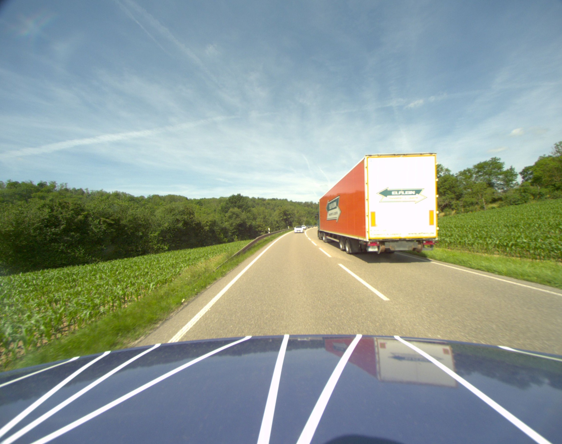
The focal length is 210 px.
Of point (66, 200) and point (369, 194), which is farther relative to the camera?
point (66, 200)

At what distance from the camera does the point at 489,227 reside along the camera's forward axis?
19424mm

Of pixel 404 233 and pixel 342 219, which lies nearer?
pixel 404 233

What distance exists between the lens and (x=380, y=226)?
6389mm

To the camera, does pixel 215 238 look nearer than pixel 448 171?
No

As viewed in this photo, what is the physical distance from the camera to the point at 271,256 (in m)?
11.7

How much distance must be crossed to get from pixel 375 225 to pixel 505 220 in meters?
28.4

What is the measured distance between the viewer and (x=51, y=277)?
1387 centimetres

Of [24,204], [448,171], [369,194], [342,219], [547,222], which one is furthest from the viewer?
[24,204]

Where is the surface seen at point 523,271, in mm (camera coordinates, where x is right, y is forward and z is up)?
(8203, 6929, -1667)

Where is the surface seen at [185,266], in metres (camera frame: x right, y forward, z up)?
(-6.23, 14.28, -2.97)

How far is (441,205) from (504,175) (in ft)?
293

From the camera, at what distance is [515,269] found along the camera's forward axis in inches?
278

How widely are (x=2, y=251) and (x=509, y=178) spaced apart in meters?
109

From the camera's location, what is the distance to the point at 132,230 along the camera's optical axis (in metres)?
38.0

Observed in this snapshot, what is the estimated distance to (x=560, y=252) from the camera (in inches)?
316

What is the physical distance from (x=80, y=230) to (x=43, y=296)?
2722 centimetres

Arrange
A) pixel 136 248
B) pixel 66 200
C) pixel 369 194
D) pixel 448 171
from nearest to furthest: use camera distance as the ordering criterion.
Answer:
pixel 448 171 → pixel 369 194 → pixel 66 200 → pixel 136 248

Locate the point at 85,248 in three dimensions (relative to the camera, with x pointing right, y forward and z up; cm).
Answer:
(-2674, 3026, -368)

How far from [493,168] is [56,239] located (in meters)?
105

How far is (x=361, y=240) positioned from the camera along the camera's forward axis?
8450mm

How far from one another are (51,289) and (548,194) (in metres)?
89.5

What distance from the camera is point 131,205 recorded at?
126ft
